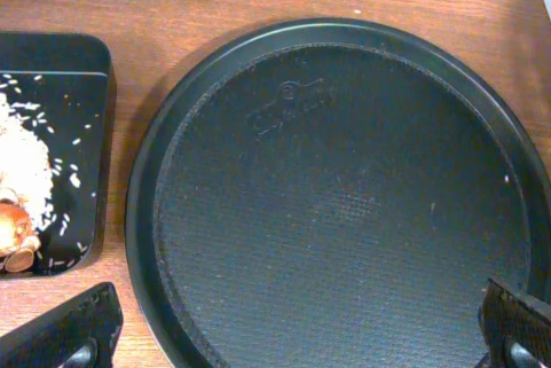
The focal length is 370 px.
Sighting down the gripper, is the large round black tray located at (344, 192) within 5.1 cm of that line? (Y/N)
N

